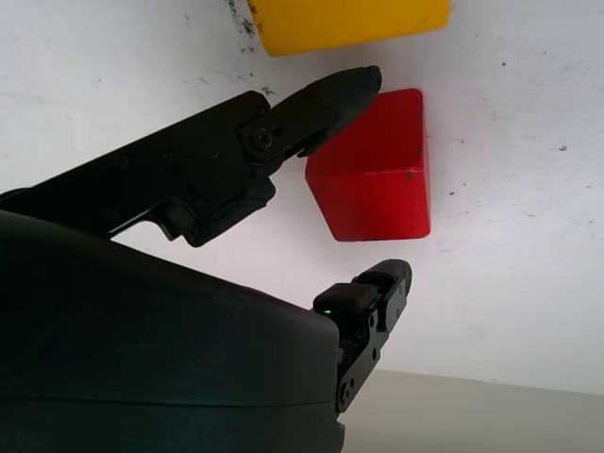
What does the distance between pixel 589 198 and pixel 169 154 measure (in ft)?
0.71

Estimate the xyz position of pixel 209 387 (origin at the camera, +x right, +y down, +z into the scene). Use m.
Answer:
(-0.017, 0.027, 0.064)

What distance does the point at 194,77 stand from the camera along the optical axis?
0.556ft

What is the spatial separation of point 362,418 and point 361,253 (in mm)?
413

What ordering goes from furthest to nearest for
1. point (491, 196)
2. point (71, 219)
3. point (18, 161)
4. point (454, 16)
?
point (18, 161)
point (491, 196)
point (454, 16)
point (71, 219)

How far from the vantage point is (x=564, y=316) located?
1.042 ft

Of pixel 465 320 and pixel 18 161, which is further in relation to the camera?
pixel 465 320

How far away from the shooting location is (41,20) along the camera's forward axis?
0.16 metres

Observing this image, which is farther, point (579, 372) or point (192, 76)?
point (579, 372)

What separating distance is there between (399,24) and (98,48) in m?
0.14

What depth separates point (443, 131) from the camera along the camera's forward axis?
0.18 meters

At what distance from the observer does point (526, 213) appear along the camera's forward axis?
21.5 cm

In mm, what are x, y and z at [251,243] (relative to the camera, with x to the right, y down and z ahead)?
(-46, 13, 291)

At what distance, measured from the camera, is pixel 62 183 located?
0.07m

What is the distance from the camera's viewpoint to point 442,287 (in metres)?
0.31

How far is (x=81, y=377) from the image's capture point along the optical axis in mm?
49

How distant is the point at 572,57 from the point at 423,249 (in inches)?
5.92

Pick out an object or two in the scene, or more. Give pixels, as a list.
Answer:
- red block [374, 175]
